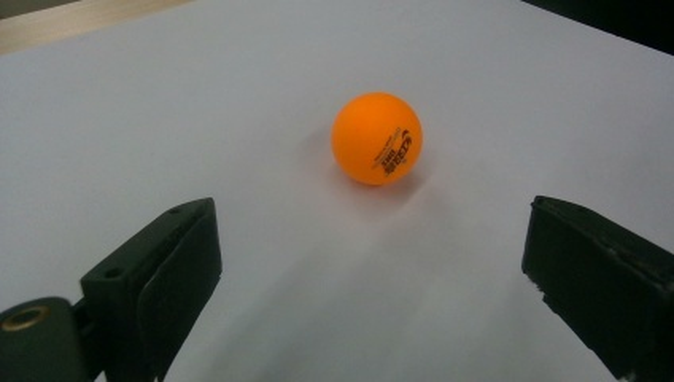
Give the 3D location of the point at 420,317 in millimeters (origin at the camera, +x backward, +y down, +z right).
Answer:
(-127, 46, 31)

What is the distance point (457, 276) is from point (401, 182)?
51 mm

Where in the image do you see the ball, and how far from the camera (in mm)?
(377, 139), 136 mm

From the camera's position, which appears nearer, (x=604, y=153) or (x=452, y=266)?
(x=452, y=266)

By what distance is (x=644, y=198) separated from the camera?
0.556 ft

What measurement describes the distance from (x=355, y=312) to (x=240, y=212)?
6.5 cm

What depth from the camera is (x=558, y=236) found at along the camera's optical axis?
0.071 metres

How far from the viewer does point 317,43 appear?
0.239m

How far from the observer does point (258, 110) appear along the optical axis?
19.2 cm

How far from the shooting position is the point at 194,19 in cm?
24.7

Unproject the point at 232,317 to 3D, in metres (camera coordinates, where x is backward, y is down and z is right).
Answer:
(-0.123, 0.045, -0.037)

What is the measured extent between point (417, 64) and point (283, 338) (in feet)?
0.625

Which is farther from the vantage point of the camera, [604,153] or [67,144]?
[604,153]

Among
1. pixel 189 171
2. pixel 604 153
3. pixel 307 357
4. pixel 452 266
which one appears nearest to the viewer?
pixel 307 357

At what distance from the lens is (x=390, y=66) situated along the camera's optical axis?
227 millimetres

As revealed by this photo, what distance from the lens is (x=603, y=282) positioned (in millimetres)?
60

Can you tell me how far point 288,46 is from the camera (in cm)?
23.4

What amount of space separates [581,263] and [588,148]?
0.160 meters
